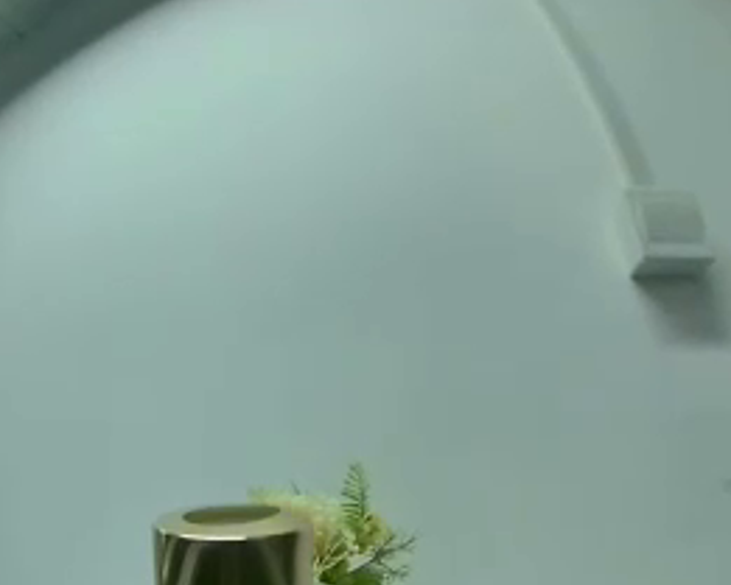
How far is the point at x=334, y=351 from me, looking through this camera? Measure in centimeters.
About 50.6 centimeters from the camera.
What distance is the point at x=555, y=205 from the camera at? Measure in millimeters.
About 536 millimeters from the camera.
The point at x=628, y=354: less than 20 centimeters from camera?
Nope
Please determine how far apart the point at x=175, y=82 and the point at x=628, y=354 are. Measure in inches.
My estimate is 34.4 inches.
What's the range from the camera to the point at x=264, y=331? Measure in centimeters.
Somewhere near 53.4 centimeters.
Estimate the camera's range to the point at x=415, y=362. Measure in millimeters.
The point at x=415, y=362 sits about 484 millimeters away.
